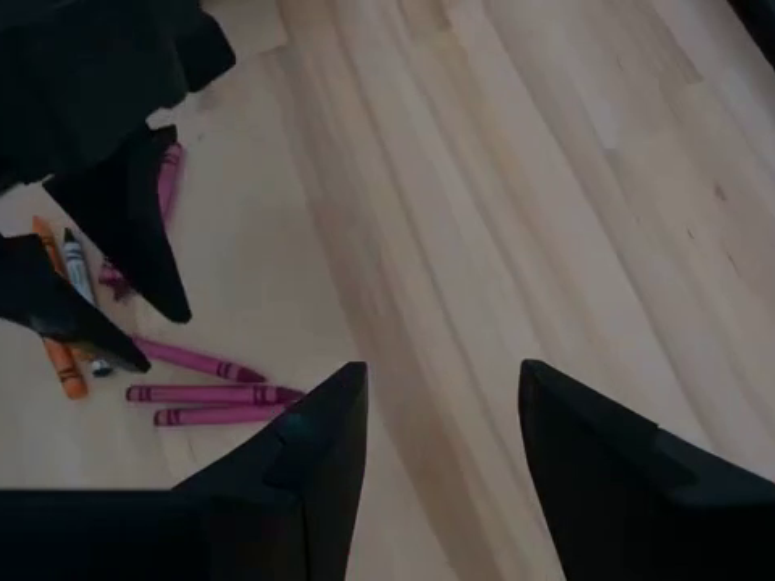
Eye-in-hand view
How far from the camera would you say the pink crayon at pixel (249, 394) is in centimetres? Reply in plain English.
Answer: Its depth is about 26.4 centimeters.
Determine whether the magenta crayon at pixel (170, 354) is within 15 centimeters of the end-effector fingertips. True or false?
Answer: false
Do I correct left or right to get aligned with the pink crayon at pixel (249, 394)? Reply in plain English.
Answer: The pink crayon at pixel (249, 394)? left.
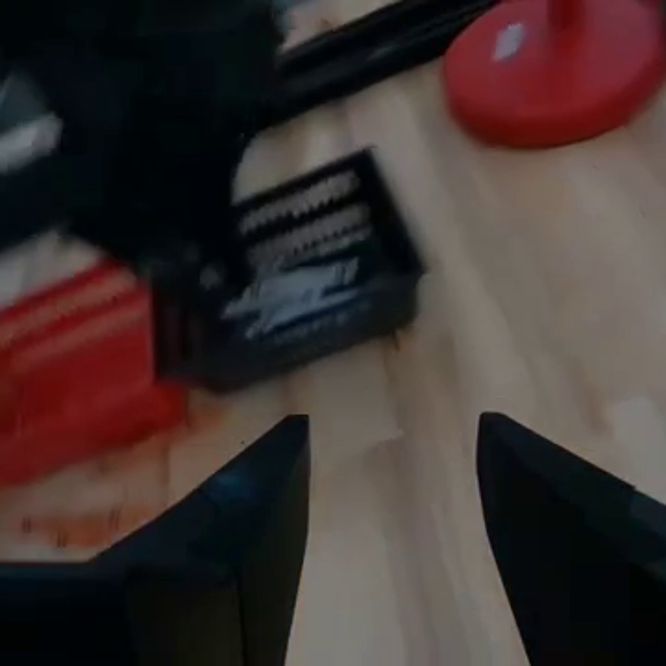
How far from the camera would you say the black basket at pixel (322, 221) is in centimetres? Reply in plain English.
Answer: Its depth is about 38.5 centimeters.
Do I correct left or right to get aligned with the black basket at pixel (322, 221)? Reply in plain English.
Answer: The black basket at pixel (322, 221)? left.
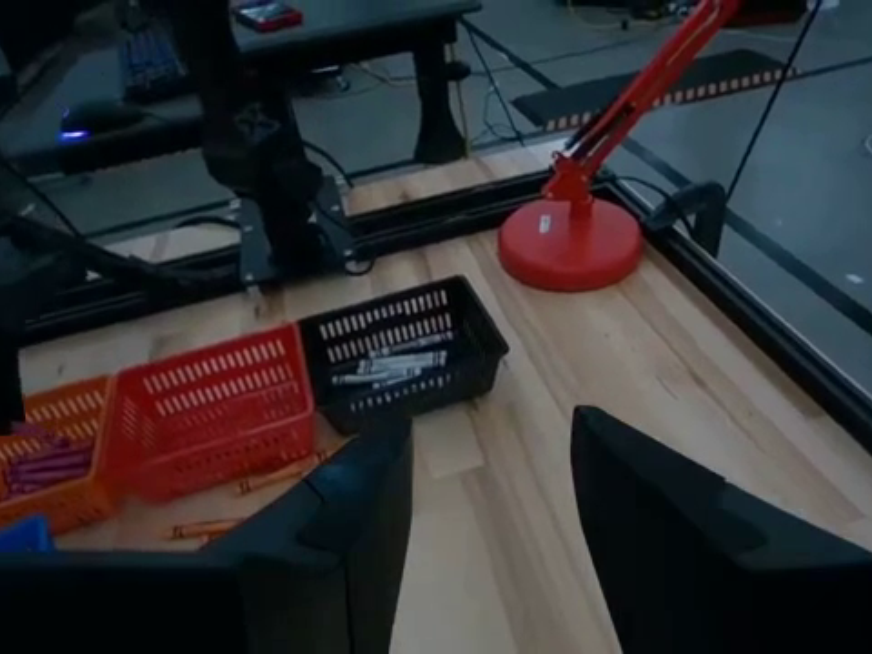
How far from the camera would you say the black basket at pixel (438, 307) is in centimetres? Reply in plain English.
Answer: Its depth is about 53.3 centimeters.
Do I correct left or right to get aligned with the black basket at pixel (438, 307)? Reply in plain English.
Answer: The black basket at pixel (438, 307)? left.
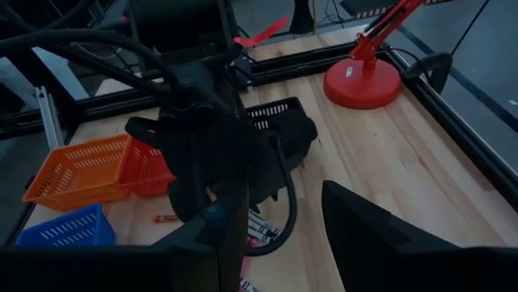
How far from the camera would you say the black basket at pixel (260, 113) is in centimetres? Reply in plain English.
Answer: Its depth is about 49.1 centimeters.
Do I correct left or right to get aligned with the black basket? Reply in plain English.
Answer: The black basket? left.
